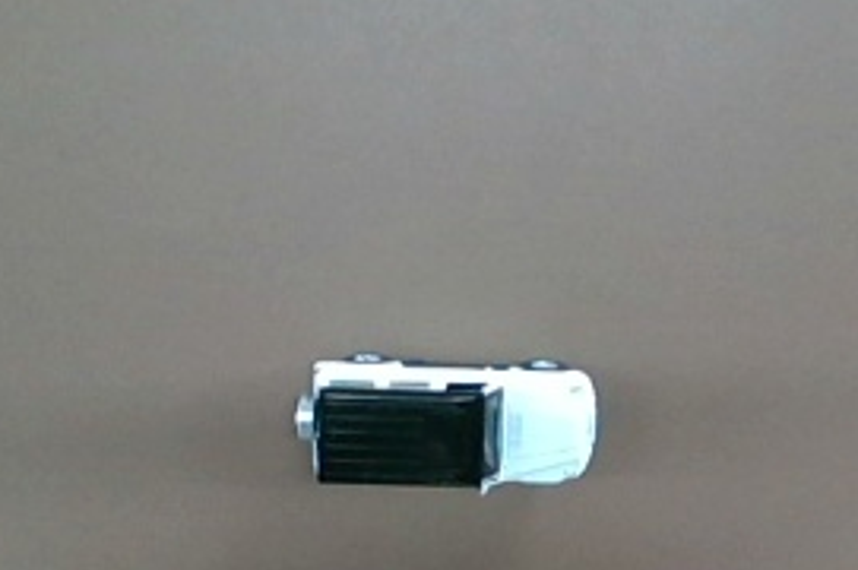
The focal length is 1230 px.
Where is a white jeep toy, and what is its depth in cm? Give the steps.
Pixel: (381, 419)
Edges: (295, 417), (596, 428)
Apparent span = √((596 − 295)² + (428 − 417)²) = 301 px
True span ≈ 13.2 cm
Depth = focal length × true span / apparent span = 1230 × 13.2 / 301 = 53.9 cm
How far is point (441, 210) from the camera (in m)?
0.556
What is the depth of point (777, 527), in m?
0.586
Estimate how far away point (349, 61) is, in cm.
54.3
